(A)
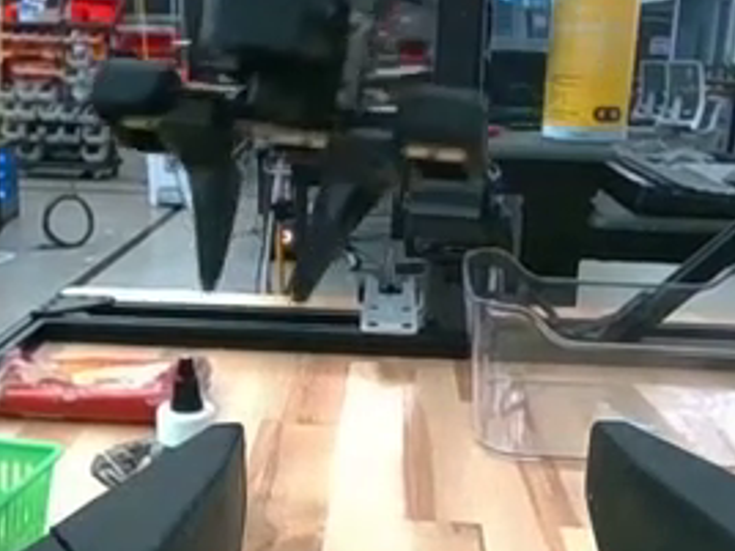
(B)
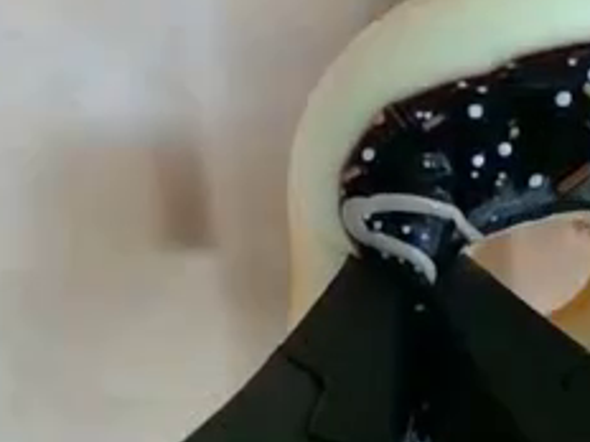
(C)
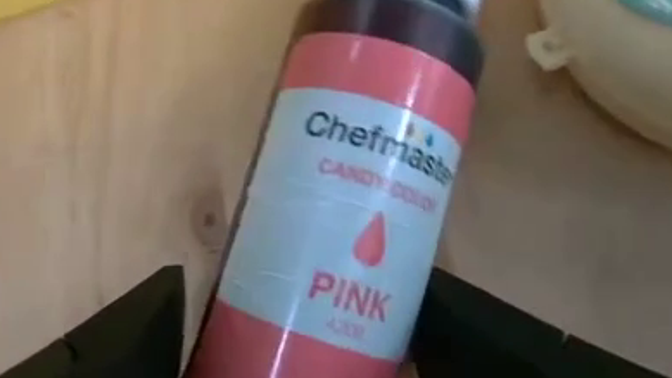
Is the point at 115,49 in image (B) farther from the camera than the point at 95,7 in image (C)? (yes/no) Yes
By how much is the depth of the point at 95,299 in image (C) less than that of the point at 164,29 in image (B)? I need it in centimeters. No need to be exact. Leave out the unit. 5
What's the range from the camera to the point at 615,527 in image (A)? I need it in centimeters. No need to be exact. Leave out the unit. 10
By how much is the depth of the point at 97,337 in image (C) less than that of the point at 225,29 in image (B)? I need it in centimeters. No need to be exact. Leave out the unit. 8
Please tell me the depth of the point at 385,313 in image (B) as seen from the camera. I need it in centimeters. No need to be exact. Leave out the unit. 8
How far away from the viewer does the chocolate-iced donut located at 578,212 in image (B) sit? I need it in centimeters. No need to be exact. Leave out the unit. 10
